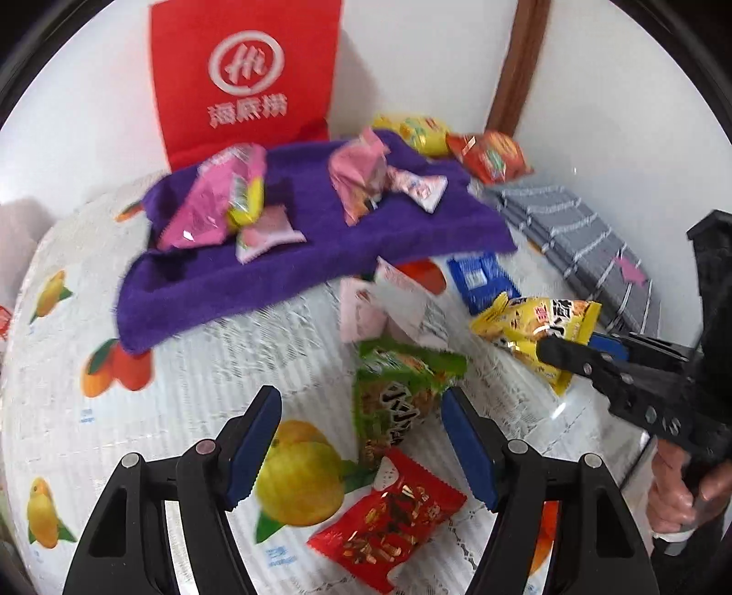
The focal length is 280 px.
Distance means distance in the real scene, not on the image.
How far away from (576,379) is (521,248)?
0.572ft

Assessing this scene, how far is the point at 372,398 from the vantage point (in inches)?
5.06

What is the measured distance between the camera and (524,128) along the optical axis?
0.488 m

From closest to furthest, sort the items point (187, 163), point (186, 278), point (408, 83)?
1. point (186, 278)
2. point (187, 163)
3. point (408, 83)

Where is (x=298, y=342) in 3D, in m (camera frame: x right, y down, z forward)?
(-0.042, 0.017, 0.188)

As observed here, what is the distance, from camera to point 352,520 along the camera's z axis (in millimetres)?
114

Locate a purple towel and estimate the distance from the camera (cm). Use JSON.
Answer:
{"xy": [284, 274], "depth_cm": 18.9}

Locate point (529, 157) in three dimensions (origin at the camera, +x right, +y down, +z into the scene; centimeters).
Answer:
(41.6, -39.7, 52.0)

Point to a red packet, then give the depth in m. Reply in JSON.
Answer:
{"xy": [389, 517], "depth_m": 0.110}

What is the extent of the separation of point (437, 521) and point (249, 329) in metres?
0.169

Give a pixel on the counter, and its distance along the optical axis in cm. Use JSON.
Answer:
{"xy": [182, 412], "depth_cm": 14.6}

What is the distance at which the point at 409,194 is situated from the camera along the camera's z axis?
0.884ft

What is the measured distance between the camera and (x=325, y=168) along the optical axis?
324 millimetres

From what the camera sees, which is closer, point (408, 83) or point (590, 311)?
point (590, 311)

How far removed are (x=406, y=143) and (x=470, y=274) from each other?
0.795 ft

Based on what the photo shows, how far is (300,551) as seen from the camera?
110 mm

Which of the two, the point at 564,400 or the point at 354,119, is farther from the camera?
the point at 354,119

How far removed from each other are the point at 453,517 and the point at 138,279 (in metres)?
0.261

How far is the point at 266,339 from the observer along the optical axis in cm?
18.5

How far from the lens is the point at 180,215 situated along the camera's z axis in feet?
0.692

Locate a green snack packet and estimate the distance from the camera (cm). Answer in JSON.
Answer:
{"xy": [393, 398], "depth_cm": 13.1}
